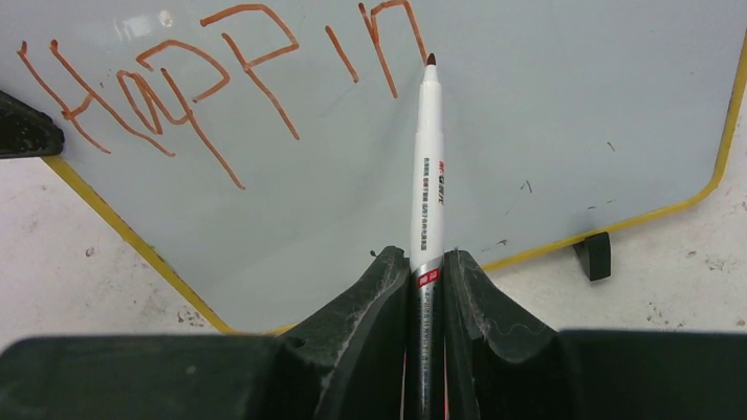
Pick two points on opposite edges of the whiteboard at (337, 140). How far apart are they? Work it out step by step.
Real size ≈ 28.7 cm
Endpoints: (66, 140), (722, 140)
Size in the image = 722 - 66 = 656 px
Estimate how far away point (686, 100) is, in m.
0.20
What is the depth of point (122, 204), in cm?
18.9
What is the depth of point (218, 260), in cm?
22.1
